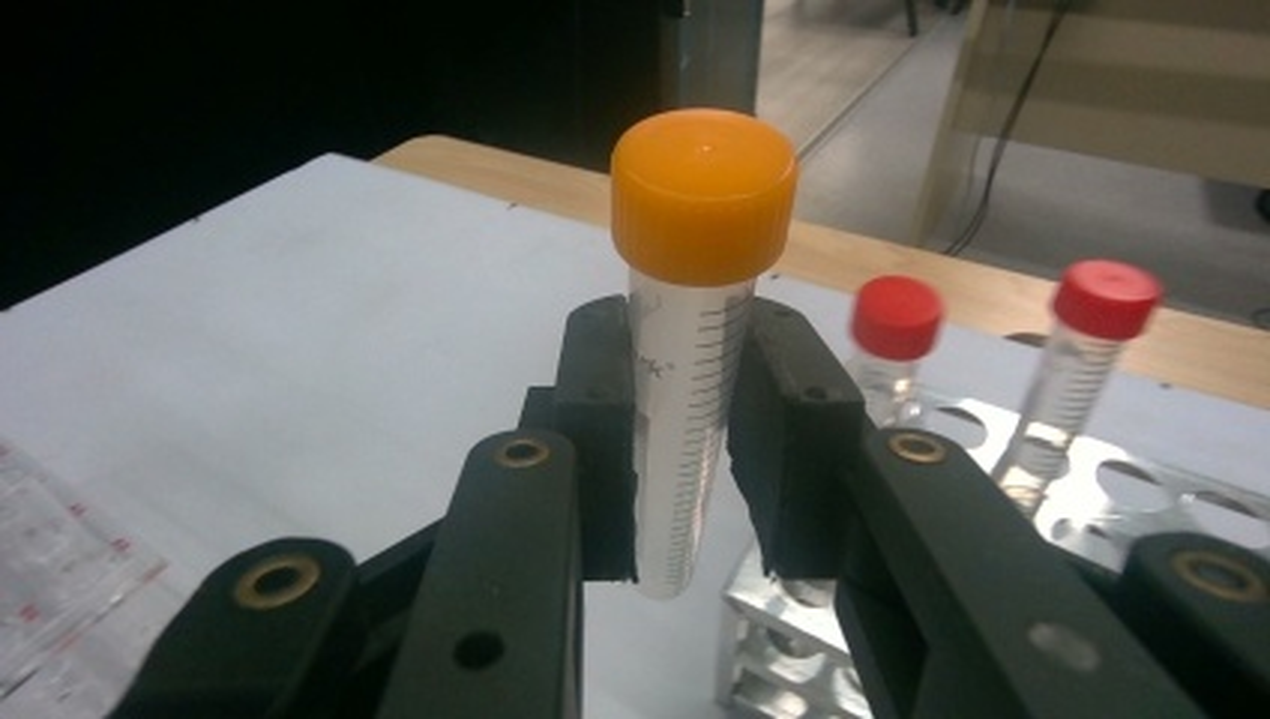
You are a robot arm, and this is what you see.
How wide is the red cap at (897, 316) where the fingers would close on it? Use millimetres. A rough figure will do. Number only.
18
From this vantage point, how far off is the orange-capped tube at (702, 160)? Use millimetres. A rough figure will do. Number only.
65
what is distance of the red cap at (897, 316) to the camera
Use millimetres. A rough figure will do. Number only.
154
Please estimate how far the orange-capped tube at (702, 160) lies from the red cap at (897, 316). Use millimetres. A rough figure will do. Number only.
105
